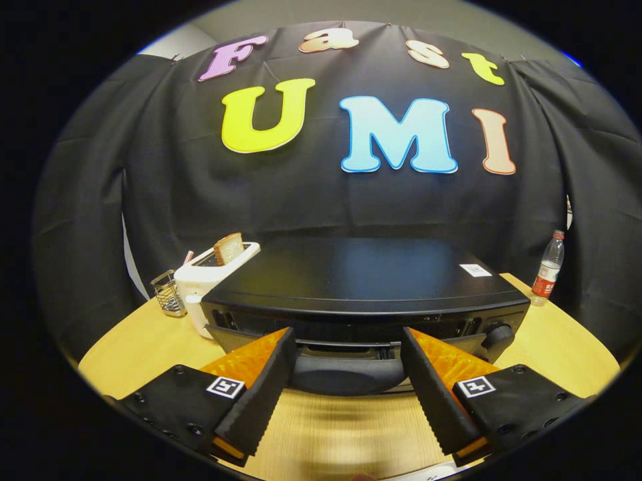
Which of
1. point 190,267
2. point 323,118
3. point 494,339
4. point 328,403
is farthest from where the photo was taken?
point 323,118

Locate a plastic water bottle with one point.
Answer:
(548, 269)

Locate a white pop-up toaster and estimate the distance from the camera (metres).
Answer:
[206, 277], 0.296 metres

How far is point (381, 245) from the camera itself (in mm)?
326

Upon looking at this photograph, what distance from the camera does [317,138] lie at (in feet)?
1.882

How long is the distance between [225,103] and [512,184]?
3.488 ft

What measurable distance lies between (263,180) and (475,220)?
679 mm

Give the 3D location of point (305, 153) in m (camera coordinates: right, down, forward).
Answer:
(-0.051, -0.288, 0.587)

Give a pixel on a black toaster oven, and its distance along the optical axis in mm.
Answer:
[360,281], 211 mm

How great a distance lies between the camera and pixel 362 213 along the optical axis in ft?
2.018

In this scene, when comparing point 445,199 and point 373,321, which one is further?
point 445,199

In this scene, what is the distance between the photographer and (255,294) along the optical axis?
0.197 metres

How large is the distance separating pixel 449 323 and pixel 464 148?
660mm

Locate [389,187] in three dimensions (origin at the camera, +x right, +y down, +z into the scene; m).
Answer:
(0.192, -0.177, 0.589)

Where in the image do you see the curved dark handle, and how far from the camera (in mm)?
(347, 377), 112 mm

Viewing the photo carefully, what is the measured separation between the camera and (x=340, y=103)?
53.9 cm

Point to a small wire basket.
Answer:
[167,293]

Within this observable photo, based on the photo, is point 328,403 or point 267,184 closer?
point 328,403

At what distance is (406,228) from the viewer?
24.11 inches

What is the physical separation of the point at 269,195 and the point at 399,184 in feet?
1.242

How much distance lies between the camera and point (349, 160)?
0.582 meters

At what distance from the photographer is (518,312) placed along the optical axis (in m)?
0.135
